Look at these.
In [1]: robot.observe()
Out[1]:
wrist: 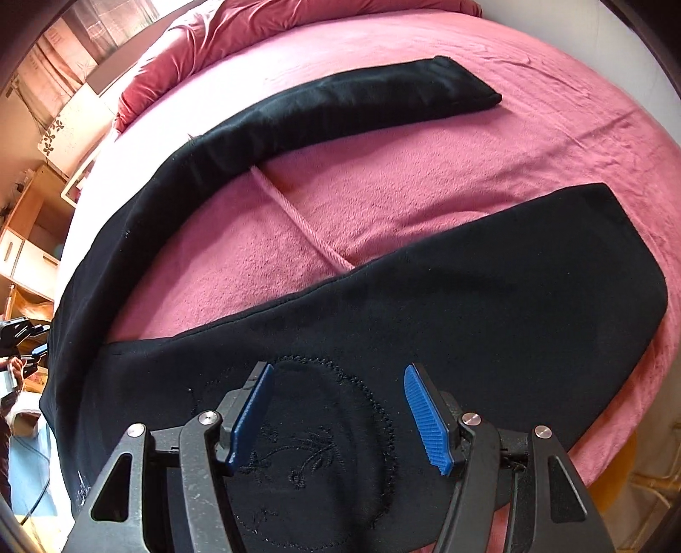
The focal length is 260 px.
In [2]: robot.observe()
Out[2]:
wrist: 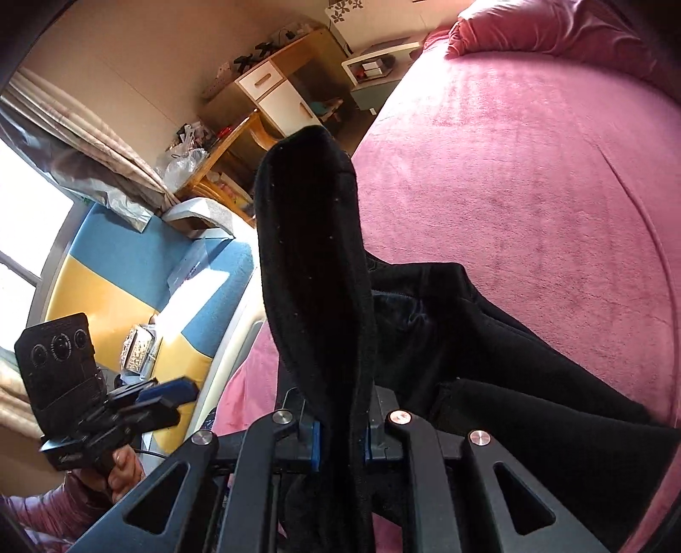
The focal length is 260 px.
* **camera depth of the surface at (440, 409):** 19 centimetres
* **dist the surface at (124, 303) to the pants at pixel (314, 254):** 120 centimetres
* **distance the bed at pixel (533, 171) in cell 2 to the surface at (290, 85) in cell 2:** 143 centimetres
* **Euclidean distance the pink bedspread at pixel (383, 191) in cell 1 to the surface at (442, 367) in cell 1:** 14 centimetres
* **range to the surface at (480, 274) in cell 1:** 15 centimetres
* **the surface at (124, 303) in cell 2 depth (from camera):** 86 centimetres
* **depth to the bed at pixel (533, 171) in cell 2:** 24 centimetres
